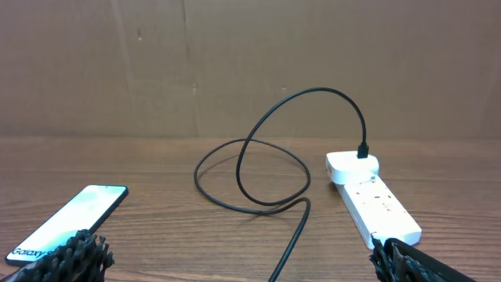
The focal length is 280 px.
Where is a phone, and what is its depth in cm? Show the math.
Pixel: (85, 211)
Edge pixels: (26, 263), (116, 186)
Size in pixels = √((116 − 26)² + (263 − 186)²) = 118 px
Actual size ≈ 15.3 cm
Depth = focal length × actual size ÷ size in pixels = 280 × 15.3 ÷ 118 = 36.3 cm
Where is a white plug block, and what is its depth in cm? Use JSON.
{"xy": [383, 220], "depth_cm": 33.5}
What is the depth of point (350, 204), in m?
0.381
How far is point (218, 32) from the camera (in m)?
0.543
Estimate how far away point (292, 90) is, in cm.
57.8
